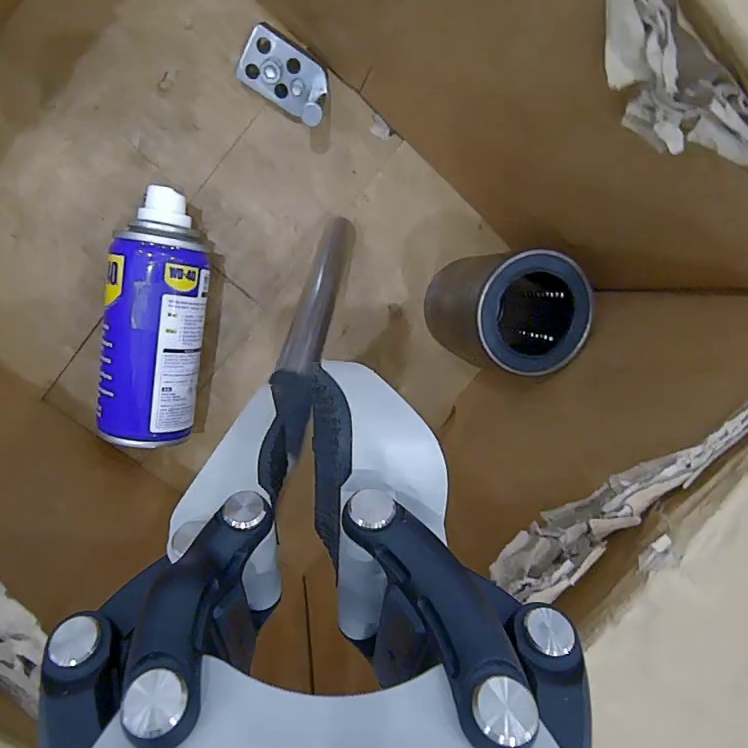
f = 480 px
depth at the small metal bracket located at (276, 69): 21.2 centimeters
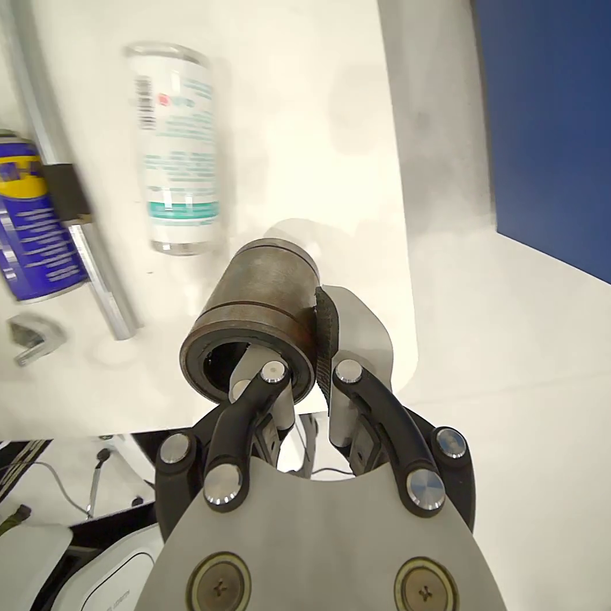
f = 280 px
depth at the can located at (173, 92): 12.0 centimeters
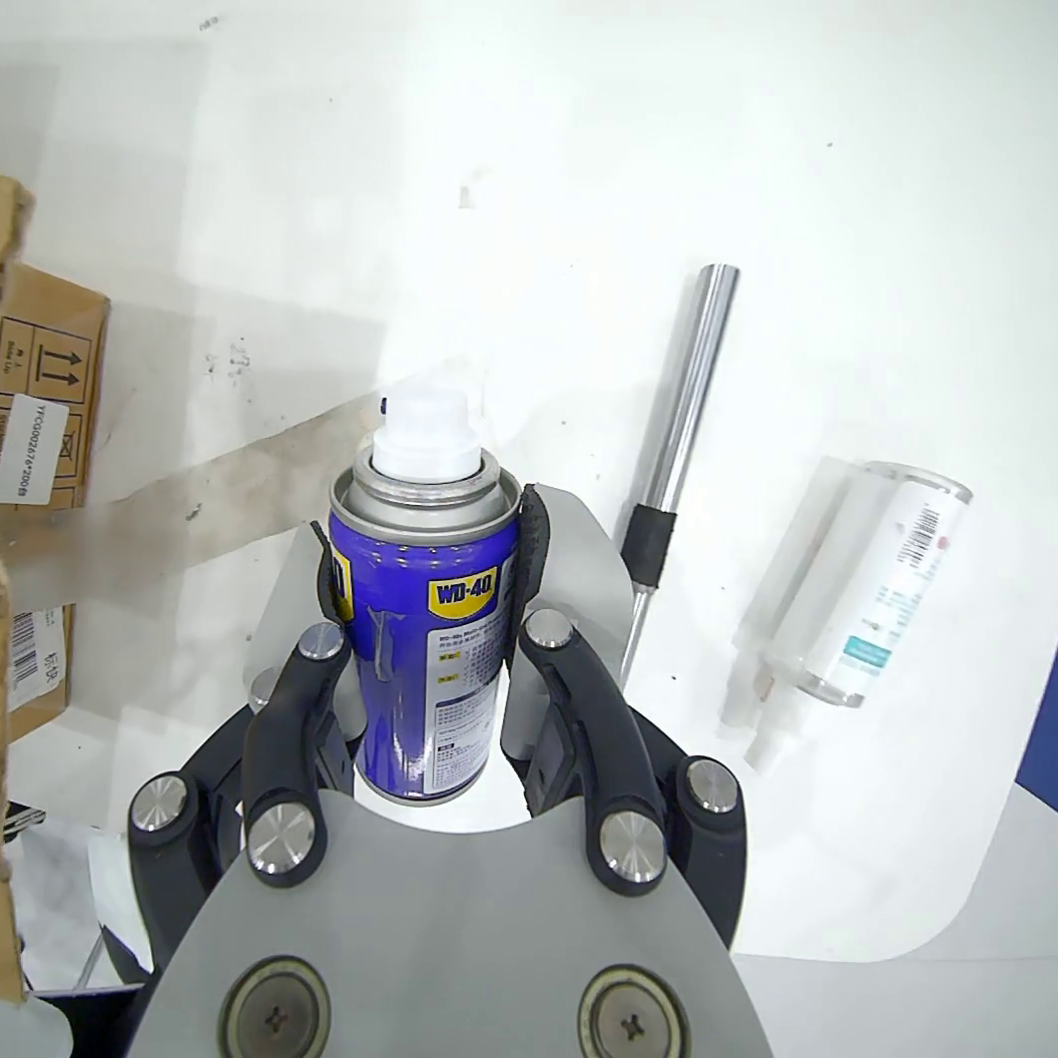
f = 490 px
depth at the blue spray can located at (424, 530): 8.4 centimeters
